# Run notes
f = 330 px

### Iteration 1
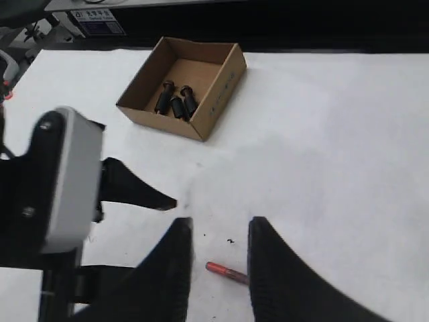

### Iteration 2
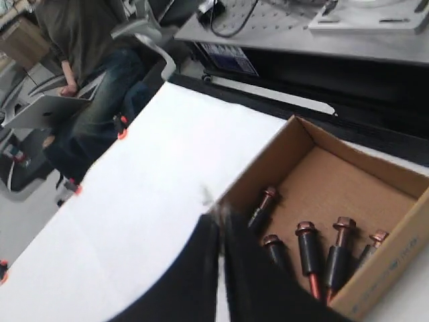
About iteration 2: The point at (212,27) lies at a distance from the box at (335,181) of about 35.7 centimetres.
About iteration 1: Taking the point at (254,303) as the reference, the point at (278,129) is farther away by 35.4 centimetres.
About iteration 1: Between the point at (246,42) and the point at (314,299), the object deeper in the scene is the point at (246,42).
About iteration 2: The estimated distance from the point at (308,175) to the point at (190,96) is 30.6 centimetres.
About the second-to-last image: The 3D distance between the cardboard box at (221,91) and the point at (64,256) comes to 32.7 centimetres.
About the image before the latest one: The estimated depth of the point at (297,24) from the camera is 54.0 centimetres.
